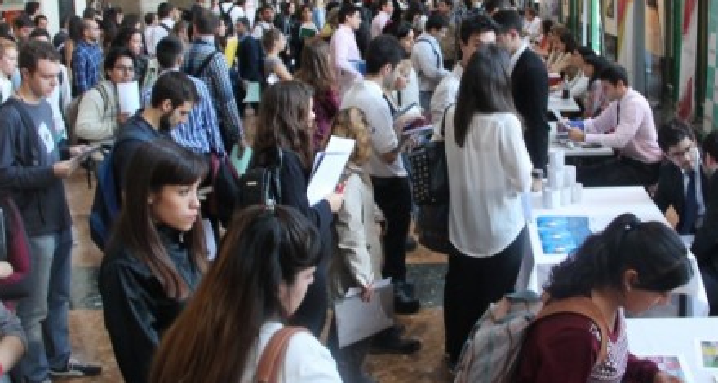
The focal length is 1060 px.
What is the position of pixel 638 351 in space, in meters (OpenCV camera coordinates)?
(0.94, 0.54, 3.55)

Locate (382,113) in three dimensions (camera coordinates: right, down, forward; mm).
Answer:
(128, -423, 5705)

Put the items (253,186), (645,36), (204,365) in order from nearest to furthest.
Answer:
(204,365) → (253,186) → (645,36)

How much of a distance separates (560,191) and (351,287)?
1382mm

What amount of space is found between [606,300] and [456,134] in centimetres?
217

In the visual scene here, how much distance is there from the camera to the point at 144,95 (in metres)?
7.55

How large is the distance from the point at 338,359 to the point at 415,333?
3.23ft

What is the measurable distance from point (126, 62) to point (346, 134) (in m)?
1.63

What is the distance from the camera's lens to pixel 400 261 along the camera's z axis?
6.25m

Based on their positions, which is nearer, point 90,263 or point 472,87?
point 472,87

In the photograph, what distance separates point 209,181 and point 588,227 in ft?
6.23

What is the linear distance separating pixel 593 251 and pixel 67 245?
321 cm

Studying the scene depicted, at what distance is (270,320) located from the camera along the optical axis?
7.24 feet

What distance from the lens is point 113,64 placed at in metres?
5.98

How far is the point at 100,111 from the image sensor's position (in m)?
5.86

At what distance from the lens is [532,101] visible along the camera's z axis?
595 centimetres

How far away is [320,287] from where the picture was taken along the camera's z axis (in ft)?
12.1

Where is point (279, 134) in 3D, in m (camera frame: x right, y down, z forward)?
(-0.33, -0.24, 4.46)

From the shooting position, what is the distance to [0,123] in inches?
188

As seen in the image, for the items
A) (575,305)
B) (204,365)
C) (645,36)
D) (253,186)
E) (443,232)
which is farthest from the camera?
(645,36)

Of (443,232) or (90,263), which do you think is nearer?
(443,232)

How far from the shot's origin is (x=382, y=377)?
5253 millimetres

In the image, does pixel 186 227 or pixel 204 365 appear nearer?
pixel 204 365
